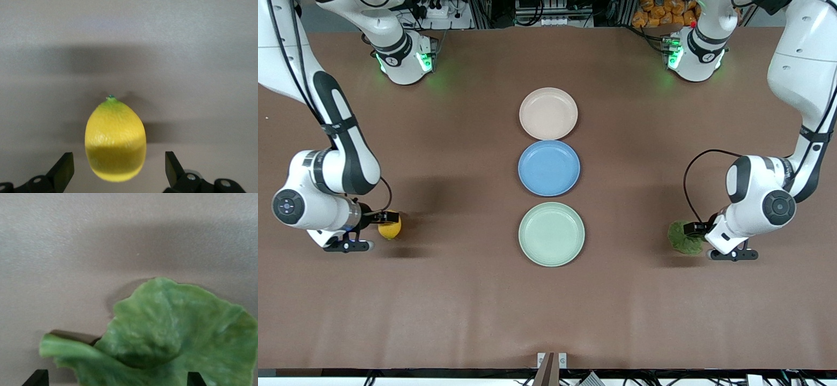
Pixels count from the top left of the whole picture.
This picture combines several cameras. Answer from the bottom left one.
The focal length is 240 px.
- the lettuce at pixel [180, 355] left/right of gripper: right
